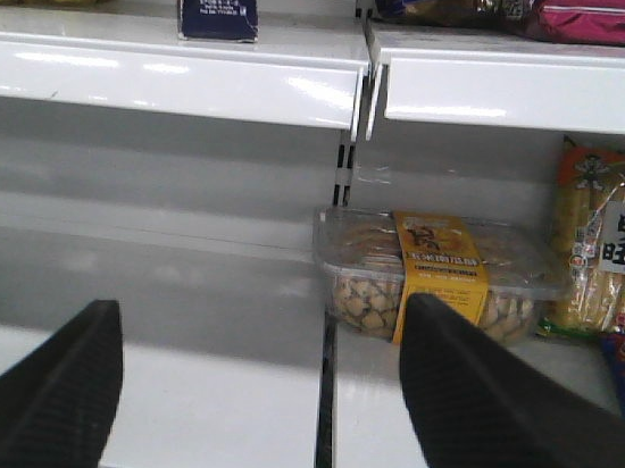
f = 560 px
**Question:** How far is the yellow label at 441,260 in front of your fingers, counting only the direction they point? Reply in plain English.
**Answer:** In the pointing direction, the distance still to close between the jaws and the yellow label at 441,260 is 0.373 metres.

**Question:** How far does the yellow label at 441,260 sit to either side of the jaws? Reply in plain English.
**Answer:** The off-center distance of the yellow label at 441,260 from the gripper centerline is 0.173 metres right.

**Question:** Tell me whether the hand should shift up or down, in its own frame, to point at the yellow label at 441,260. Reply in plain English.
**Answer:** To aim directly at the yellow label at 441,260, the end effector must shift, in its own frame, down.

